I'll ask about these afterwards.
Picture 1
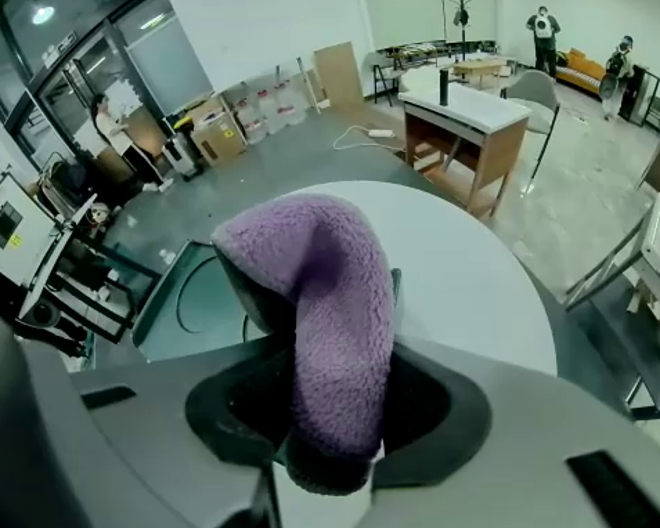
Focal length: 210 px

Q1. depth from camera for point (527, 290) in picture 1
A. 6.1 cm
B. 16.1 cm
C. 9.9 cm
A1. B. 16.1 cm

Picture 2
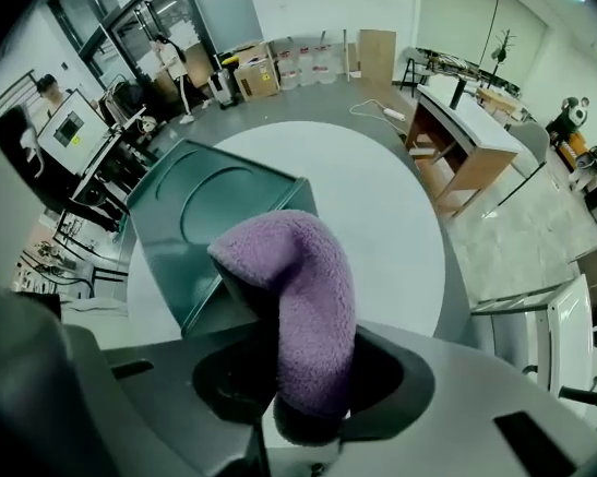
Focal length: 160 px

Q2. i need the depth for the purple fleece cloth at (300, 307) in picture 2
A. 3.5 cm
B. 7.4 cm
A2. B. 7.4 cm

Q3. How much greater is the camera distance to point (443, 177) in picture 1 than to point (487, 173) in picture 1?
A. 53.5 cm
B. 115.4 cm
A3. A. 53.5 cm

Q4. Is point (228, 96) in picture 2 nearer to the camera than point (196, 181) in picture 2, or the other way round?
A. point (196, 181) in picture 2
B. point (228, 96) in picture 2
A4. A. point (196, 181) in picture 2

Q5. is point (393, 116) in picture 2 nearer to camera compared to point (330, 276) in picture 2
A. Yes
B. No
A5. B. No

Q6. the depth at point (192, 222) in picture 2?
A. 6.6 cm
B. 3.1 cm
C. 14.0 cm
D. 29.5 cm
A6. C. 14.0 cm

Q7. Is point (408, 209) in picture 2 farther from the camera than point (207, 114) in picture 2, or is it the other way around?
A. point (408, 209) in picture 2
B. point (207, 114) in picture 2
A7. B. point (207, 114) in picture 2

